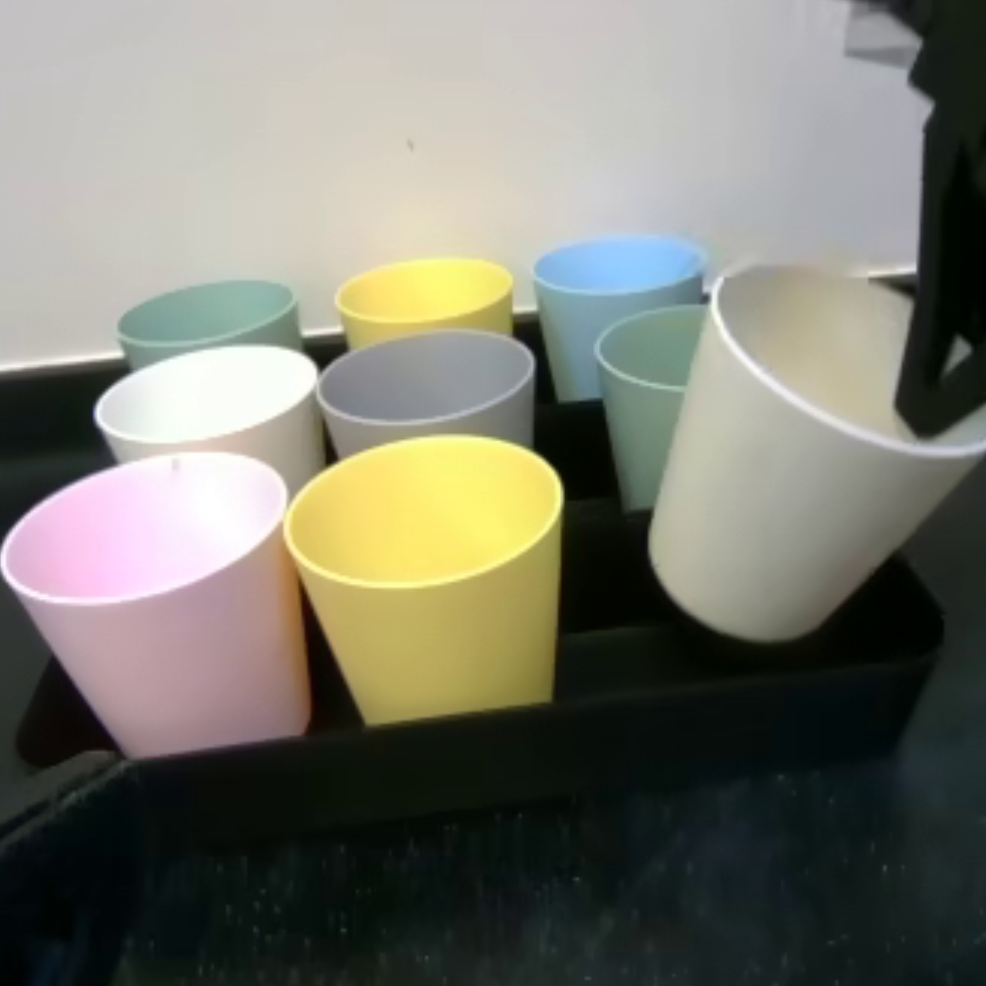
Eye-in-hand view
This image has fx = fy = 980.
A gripper closing on the yellow cup @ (420,526) needs an opening of about seven centimetres.
The distance from the camera to the white cup @ (803,486) is twenty-four centimetres.
Relative to the camera, the pink cup @ (146,562) sits at a depth of thirty centimetres.
